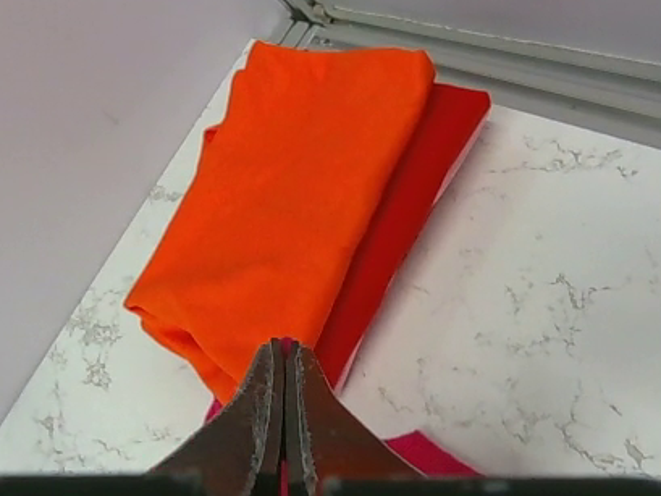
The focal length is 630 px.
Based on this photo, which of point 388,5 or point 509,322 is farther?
point 388,5

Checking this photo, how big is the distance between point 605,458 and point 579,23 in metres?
0.273

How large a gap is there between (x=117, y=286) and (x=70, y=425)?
14.5 centimetres

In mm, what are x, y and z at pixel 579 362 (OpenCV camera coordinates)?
(128, 59, 330)

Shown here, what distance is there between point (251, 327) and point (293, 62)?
204 millimetres

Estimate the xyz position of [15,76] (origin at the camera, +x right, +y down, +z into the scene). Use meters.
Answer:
(-0.284, -0.154, 0.556)

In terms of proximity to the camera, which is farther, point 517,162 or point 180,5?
point 180,5

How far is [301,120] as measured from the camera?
0.443 meters

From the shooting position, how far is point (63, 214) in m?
0.629

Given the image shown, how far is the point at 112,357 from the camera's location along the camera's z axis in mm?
592

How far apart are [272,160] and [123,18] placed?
26.6 cm

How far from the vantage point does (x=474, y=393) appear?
35.6cm

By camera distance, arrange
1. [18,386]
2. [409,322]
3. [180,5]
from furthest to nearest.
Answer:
[18,386]
[180,5]
[409,322]

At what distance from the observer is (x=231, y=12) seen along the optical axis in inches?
25.84

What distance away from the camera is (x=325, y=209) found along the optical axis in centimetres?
38.6

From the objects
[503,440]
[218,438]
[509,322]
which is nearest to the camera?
[218,438]

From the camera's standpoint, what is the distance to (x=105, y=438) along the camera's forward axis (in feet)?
1.788

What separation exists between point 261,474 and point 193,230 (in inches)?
16.09

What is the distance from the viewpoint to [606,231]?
35.1 cm

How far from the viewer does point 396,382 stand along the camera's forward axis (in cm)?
39.0

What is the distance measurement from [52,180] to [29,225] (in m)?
0.051

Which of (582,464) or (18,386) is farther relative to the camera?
(18,386)

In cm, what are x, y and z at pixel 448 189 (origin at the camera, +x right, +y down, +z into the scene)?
(7.8, -3.9, 42.9)
